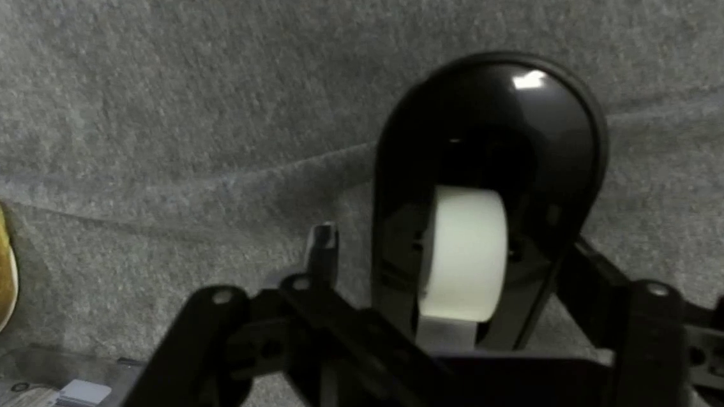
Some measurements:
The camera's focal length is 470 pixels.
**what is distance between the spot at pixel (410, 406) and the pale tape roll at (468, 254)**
Roughly 0.071 m in a straight line.

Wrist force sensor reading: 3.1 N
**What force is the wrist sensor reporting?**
3.1 N

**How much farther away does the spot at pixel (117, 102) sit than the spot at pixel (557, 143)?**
Estimated 0.061 m.

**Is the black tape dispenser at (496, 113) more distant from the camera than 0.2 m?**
no

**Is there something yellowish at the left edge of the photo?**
Yes, part of a yellowish object can be seen at the left edge.

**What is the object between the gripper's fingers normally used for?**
It is used for holding a roll of sticky tape and dispensing pieces of it.

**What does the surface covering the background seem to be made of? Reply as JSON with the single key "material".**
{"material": "fabric"}

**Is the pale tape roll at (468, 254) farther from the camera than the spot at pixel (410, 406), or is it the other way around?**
It's the pale tape roll at (468, 254).

